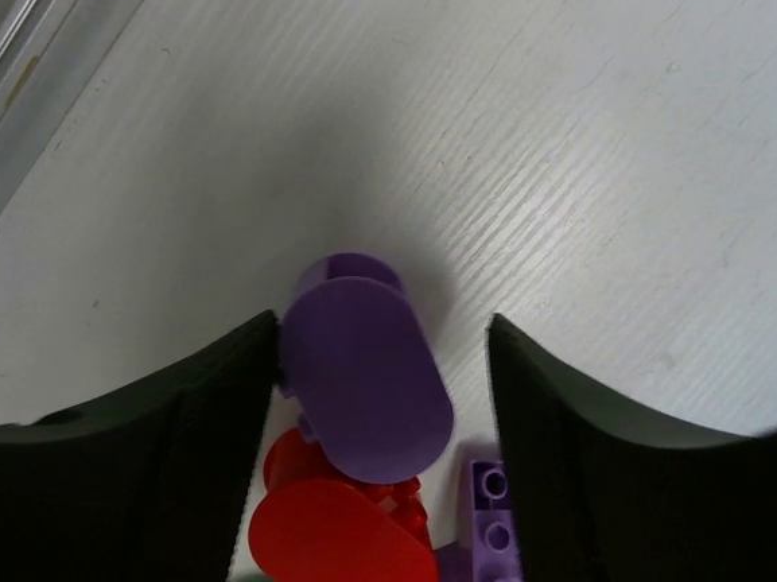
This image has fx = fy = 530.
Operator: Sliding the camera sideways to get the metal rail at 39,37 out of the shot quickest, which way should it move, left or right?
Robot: right
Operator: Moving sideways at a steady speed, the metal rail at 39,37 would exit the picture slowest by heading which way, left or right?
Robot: right
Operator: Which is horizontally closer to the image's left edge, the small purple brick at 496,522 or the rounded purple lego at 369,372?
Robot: the rounded purple lego
